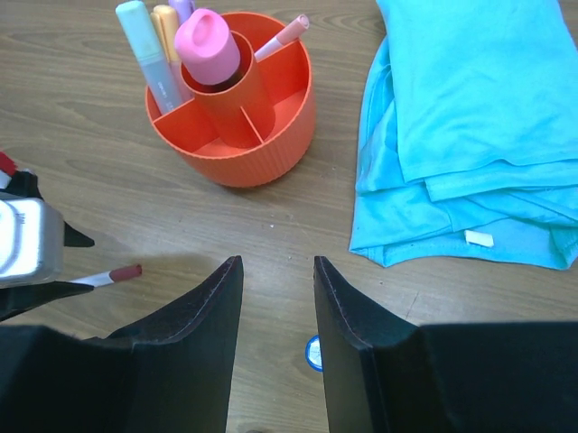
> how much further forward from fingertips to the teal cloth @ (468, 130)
8.2 in.
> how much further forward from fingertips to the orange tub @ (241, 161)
5.8 in.
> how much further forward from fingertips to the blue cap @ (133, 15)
8.9 in.
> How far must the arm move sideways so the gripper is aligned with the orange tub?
Left by 1.4 in.
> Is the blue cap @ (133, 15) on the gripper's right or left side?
Left.
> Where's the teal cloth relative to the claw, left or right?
Right.
